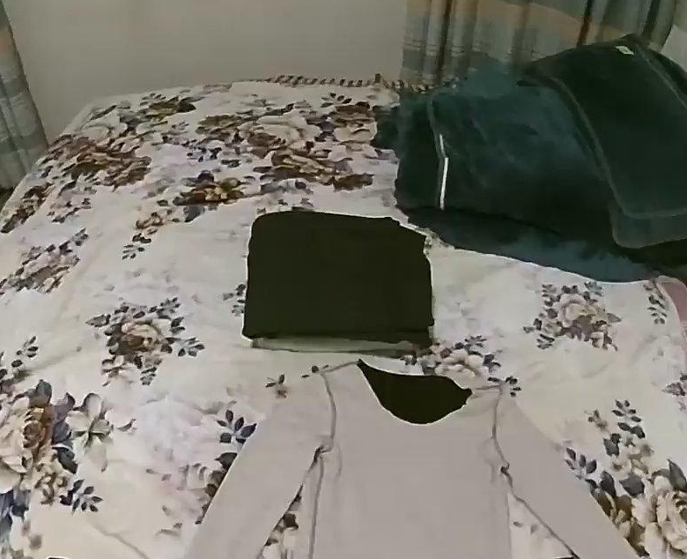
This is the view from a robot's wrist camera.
Prompt: Find the depth of the spot at pixel x=79, y=279. (Unit: m) No need to be exact. Format: JSON
Response: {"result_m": 1.03}

Prompt: I need to know which of the spot at pixel x=538, y=10 and the spot at pixel x=513, y=155 is farther from the camera. Format: JSON
Response: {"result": "spot at pixel x=538, y=10"}

Prompt: What's the camera depth reading for the spot at pixel x=114, y=76? (Unit: m) No need to be exact. Format: JSON
Response: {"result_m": 1.92}

